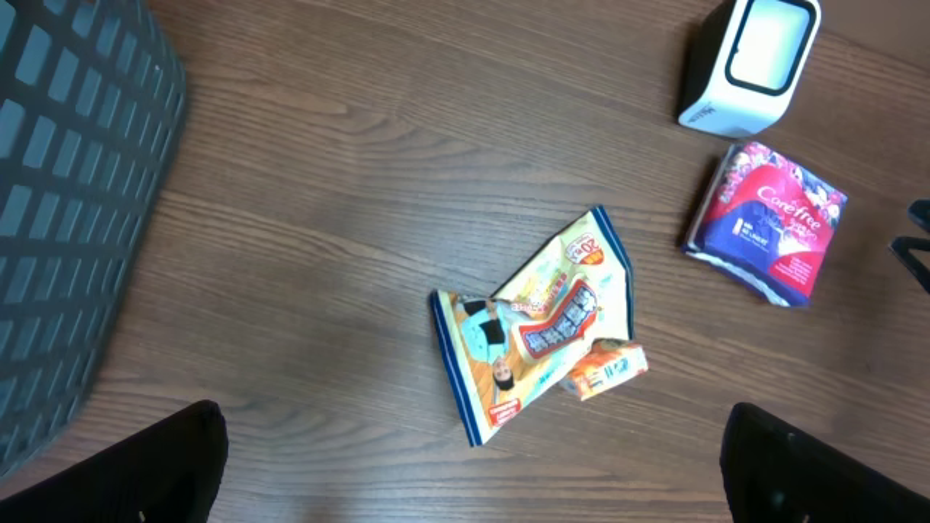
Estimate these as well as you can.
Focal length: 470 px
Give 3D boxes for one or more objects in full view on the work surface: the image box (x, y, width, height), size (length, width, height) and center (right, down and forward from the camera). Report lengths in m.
crumpled snack wrapper: [430, 206, 204, 240]; [0.217, 0.119, 0.074]; [0.070, 0.049, 0.433] m
purple pink Carefree package: [683, 142, 164, 165]; [0.128, 0.127, 0.061]; [0.296, -0.038, 0.480] m

